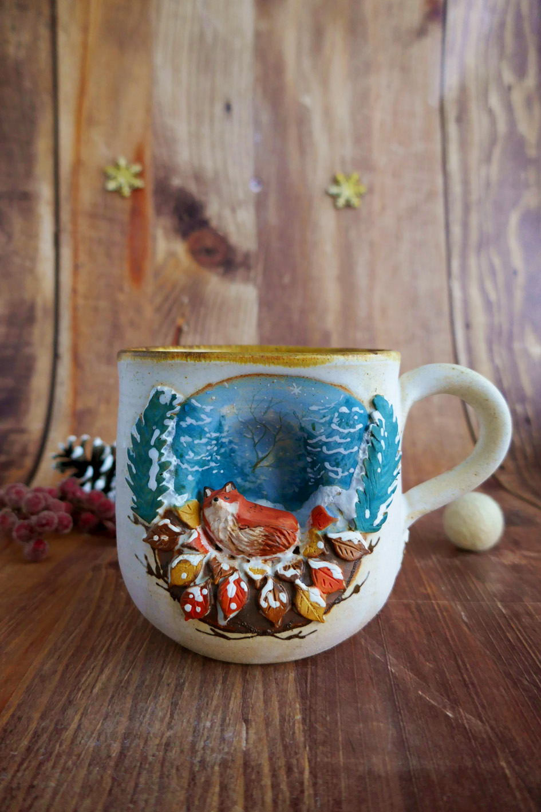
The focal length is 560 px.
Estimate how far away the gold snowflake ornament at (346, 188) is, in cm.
44.6
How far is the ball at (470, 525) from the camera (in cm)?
24.5
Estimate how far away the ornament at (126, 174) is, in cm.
41.8
